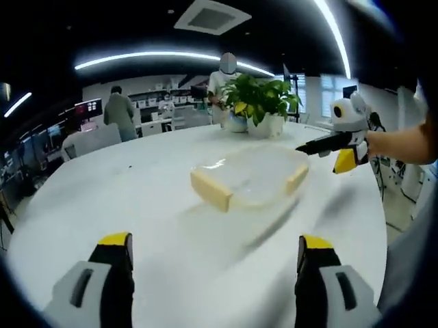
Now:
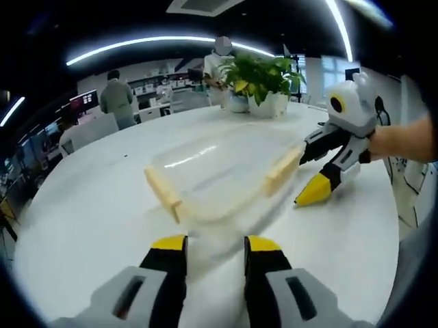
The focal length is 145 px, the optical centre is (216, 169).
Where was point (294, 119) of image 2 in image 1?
[289, 139]
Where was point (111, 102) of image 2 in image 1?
[112, 115]
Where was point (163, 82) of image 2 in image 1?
[166, 97]
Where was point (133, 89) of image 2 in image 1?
[136, 102]
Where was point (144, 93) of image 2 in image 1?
[147, 107]
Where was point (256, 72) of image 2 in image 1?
[255, 93]
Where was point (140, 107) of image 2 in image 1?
[142, 121]
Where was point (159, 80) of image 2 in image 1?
[162, 95]
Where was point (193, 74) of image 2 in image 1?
[195, 92]
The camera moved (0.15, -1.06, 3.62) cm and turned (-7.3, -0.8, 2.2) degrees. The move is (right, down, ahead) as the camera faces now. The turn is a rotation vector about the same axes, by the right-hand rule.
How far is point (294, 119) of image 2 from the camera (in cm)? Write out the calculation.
Same point in image 1: (289, 139)
Lens distortion: too large to triangulate
Depth ~ 57.4 cm
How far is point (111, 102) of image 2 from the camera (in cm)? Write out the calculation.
Same point in image 1: (112, 115)
Lens distortion: too large to triangulate
Depth ~ 153.7 cm
